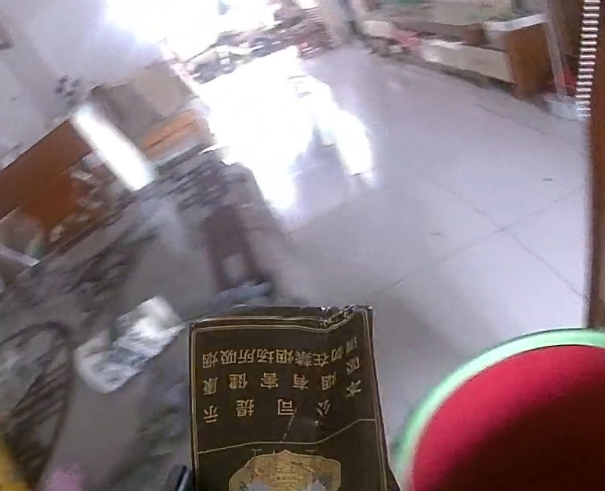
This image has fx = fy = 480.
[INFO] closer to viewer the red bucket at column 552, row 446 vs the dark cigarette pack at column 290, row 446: the dark cigarette pack
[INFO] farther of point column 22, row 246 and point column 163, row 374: point column 22, row 246
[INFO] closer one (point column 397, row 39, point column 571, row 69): point column 571, row 69
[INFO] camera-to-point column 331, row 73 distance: 3.69 meters
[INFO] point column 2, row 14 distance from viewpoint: 2.47 meters
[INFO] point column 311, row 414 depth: 0.10 meters
